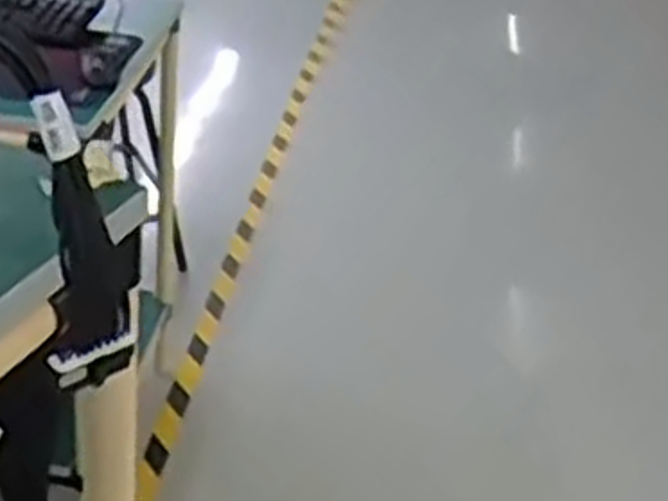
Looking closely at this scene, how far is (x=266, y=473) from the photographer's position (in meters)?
2.21

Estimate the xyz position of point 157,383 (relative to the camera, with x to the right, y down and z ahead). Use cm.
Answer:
(-30.0, 22.5, 207.5)

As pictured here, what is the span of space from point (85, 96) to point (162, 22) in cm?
31.4

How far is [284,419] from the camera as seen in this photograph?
2272 millimetres

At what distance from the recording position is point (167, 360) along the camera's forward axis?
6.905 feet

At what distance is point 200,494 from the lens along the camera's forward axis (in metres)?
2.15

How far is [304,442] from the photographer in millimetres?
2261

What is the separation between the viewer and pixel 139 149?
2366 mm

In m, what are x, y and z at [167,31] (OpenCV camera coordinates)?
(-0.237, -0.312, 1.738)

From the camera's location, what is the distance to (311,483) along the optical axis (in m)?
2.23

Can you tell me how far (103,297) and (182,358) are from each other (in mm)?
1767

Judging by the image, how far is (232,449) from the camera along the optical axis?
2171 mm

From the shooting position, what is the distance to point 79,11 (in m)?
1.65

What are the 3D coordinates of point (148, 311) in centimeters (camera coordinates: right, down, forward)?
(-31.2, 10.2, 204.8)

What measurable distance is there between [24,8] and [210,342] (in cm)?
82.6
